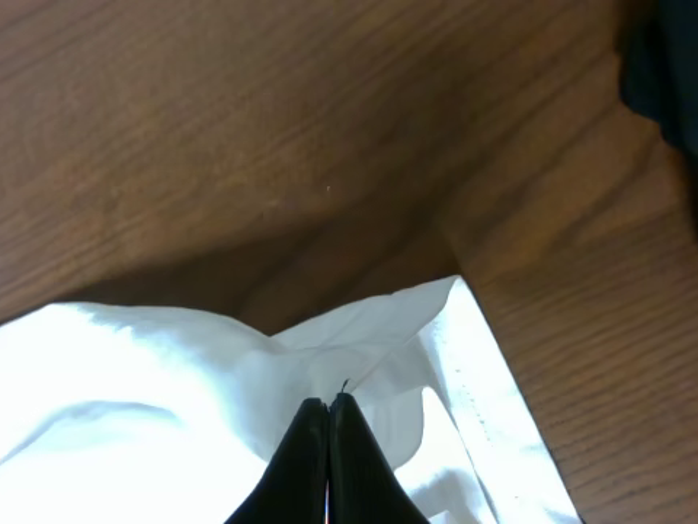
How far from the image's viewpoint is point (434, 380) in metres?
0.18

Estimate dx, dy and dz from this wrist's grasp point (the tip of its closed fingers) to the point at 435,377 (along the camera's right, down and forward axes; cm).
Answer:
(3.7, 1.0, 8.6)

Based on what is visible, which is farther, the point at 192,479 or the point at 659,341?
the point at 192,479

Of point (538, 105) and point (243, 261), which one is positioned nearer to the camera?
point (538, 105)

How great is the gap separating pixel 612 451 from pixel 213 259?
0.17m

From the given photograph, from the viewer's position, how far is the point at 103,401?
0.694 feet

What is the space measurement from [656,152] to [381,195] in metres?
0.10

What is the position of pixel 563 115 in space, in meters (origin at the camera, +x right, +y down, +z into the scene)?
(0.082, -0.056, 0.183)

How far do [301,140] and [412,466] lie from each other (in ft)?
0.46

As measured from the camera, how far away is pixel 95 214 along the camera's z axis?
0.729ft

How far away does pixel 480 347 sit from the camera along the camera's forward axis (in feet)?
0.59

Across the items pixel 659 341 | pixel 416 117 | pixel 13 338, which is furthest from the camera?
pixel 13 338

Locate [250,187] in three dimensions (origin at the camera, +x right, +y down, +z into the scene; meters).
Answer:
(-0.044, -0.033, 0.207)

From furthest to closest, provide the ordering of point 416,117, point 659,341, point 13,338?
point 13,338 > point 416,117 > point 659,341

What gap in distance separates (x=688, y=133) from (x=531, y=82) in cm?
5.7

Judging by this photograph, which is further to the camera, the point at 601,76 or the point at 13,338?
the point at 13,338

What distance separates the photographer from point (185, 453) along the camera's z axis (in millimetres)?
201

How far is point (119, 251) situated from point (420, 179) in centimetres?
14.2

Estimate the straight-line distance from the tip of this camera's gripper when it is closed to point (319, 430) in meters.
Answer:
0.02

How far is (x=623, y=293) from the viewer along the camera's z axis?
0.17 m

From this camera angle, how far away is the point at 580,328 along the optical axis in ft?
0.58

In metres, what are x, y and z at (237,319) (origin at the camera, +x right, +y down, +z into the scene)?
(-0.049, 0.025, 0.204)

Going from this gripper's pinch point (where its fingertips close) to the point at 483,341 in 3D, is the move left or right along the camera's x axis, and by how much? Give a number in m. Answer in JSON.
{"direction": "right", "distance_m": 0.055}

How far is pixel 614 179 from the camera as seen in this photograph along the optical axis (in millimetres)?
177

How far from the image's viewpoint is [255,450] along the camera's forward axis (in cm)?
18.9

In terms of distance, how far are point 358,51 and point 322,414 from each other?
0.546 feet

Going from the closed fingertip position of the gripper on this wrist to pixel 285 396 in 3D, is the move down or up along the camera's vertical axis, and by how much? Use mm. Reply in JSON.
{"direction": "down", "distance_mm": 20}
